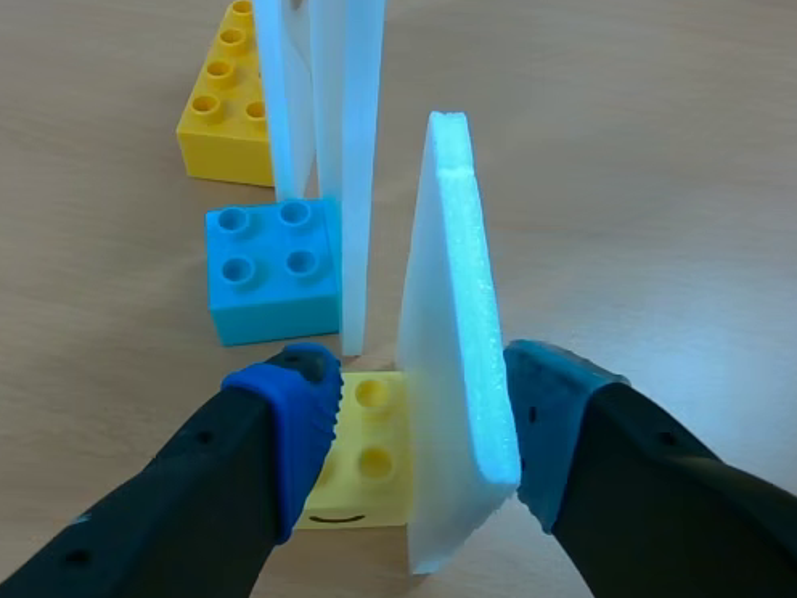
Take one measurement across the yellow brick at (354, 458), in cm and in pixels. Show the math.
Actual size ≈ 3.8 cm
Endpoints: (354, 373), (354, 526)
Size in the image = 526 - 373 = 153 px
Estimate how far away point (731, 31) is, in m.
0.25
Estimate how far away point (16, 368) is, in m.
0.16
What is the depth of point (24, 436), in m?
0.15
